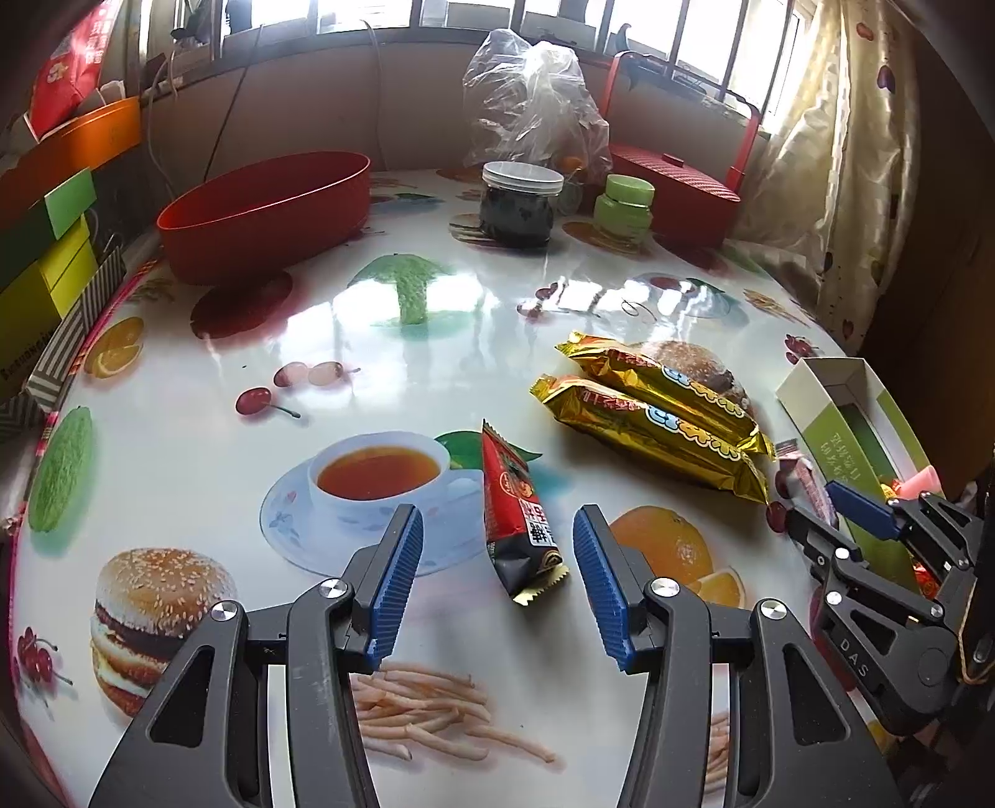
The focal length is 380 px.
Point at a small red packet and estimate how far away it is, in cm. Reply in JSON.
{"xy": [523, 550], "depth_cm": 11.5}
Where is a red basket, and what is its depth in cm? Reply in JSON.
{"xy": [264, 217], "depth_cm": 20.8}
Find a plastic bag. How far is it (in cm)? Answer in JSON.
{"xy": [530, 107], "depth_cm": 29.1}
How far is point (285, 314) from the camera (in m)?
0.214
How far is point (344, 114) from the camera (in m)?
0.361
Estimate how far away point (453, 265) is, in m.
0.267
